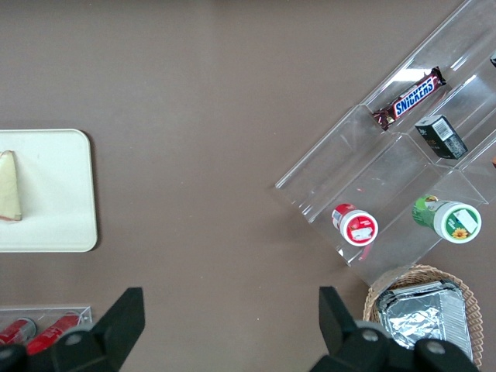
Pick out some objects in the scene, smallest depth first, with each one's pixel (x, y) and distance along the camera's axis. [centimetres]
red white plastic container: [359, 228]; 41.9 cm
black small box: [437, 131]; 46.6 cm
brown candy bar: [424, 87]; 52.4 cm

